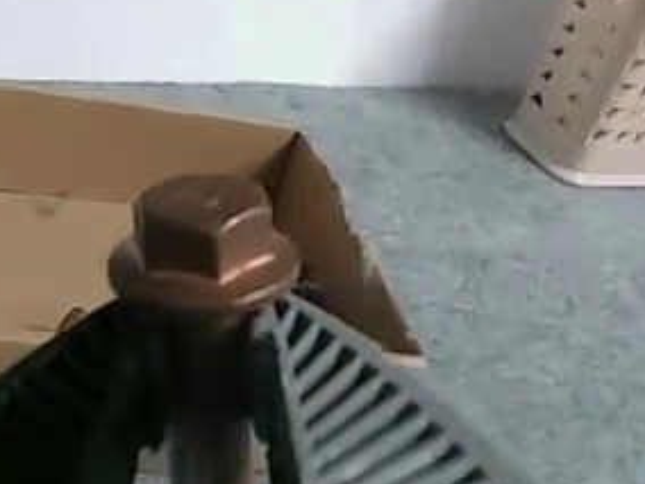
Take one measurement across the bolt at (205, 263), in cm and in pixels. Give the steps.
Actual size ≈ 1.6 cm
Edges: (205, 176), (205, 316)
Size in the image = 316 − 176 = 140 px
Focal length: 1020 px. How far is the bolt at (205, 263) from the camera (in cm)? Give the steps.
Distance = focal length × actual size / size in the image = 1020 × 1.6 / 140 = 11.7 cm
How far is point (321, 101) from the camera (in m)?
0.607
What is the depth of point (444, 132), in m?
0.616
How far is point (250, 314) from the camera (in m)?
0.112
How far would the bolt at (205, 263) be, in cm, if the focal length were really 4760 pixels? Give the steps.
Distance = focal length × actual size / size in the image = 4760 × 1.6 / 140 = 54.4 cm
